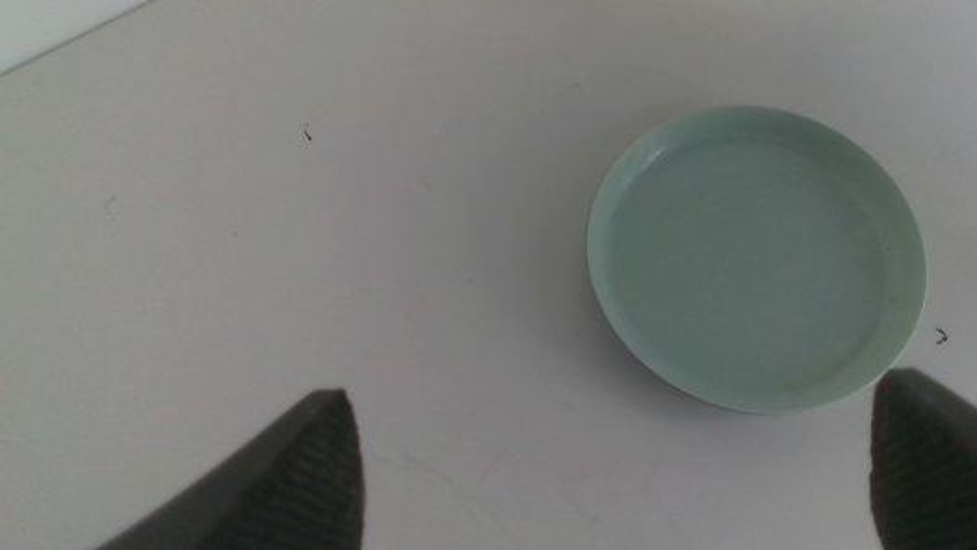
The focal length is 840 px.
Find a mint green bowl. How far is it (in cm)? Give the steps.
Location: (756, 249)
Opposite edges: (598, 299), (914, 220)
Apparent span = sqrt((914 - 598)**2 + (299 - 220)**2) = 326 px
Real span ~ 18.0 cm
Depth = focal length * real span / apparent span = 840 * 18.0 / 326 = 46.4 cm
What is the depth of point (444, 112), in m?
0.537
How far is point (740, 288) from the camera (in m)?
0.474
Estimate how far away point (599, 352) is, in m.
0.459
